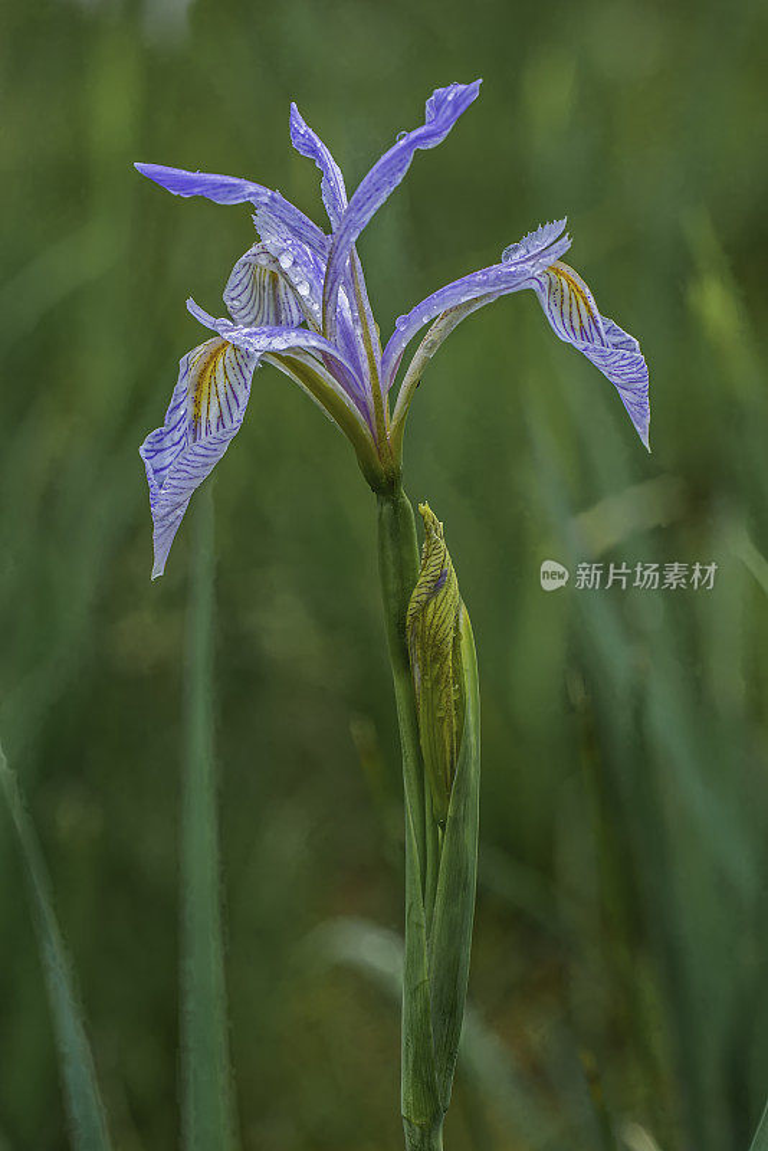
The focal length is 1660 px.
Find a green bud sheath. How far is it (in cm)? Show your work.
Pixel: (437, 662)
Endpoints: (426, 504), (443, 823)
Span in pixels = sqrt((443 - 426)^2 + (823 - 504)^2) = 319 px
Actual span ≈ 5.1 cm
Distance from the camera = focal length * actual span / span in pixels = 1660 * 5.1 / 319 = 26.5 cm
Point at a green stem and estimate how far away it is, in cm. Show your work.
Pixel: (396, 638)
Endpoints: (393, 494), (422, 891)
Span in pixels = sqrt((422 - 393)^2 + (891 - 494)^2) = 398 px
Actual span ≈ 6.4 cm
Distance from the camera = focal length * actual span / span in pixels = 1660 * 6.4 / 398 = 26.7 cm
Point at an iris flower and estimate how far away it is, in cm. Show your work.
Pixel: (340, 327)
Endpoints: (141, 448), (568, 245)
Span in pixels = sqrt((568 - 141)^2 + (448 - 245)^2) = 473 px
Actual span ≈ 7.9 cm
Distance from the camera = focal length * actual span / span in pixels = 1660 * 7.9 / 473 = 27.7 cm
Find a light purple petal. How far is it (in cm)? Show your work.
Pixel: (390, 179)
Endpoints: (324, 314), (459, 84)
Span in pixels = sqrt((459 - 324)^2 + (314 - 84)^2) = 267 px
Actual span ≈ 4.3 cm
Distance from the camera = focal length * actual span / span in pixels = 1660 * 4.3 / 267 = 26.7 cm
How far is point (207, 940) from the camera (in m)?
0.28
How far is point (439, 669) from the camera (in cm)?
26.3
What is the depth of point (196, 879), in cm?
28.4
